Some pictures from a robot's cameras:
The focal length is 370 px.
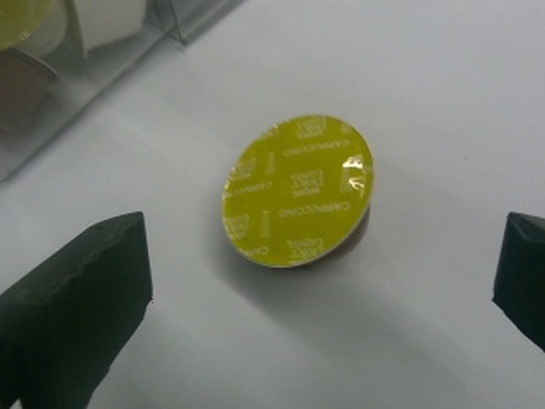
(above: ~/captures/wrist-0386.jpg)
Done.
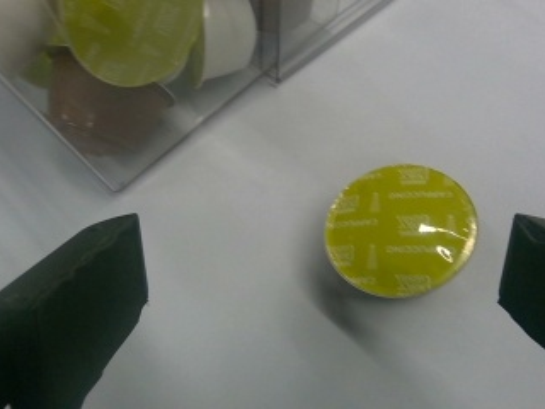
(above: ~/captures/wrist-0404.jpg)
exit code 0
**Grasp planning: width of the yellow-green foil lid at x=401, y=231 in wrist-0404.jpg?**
approximately 5.2 cm

